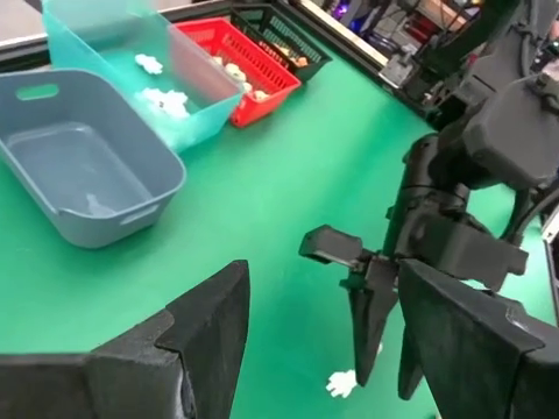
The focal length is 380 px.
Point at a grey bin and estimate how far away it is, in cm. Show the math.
Location: (93, 164)
Edges: (24, 186), (128, 105)
Size in the image = sqrt((128 - 24)**2 + (186 - 105)**2) = 132 px
True size ~ 11.4 cm
Depth = focal length * true size / size in the image = 380 * 11.4 / 132 = 32.8 cm
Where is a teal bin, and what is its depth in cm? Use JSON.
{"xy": [104, 30], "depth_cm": 43.1}
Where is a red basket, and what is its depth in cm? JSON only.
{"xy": [218, 36], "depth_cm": 53.3}
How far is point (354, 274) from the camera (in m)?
0.295
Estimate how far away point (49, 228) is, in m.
0.300
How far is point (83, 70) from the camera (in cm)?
33.5
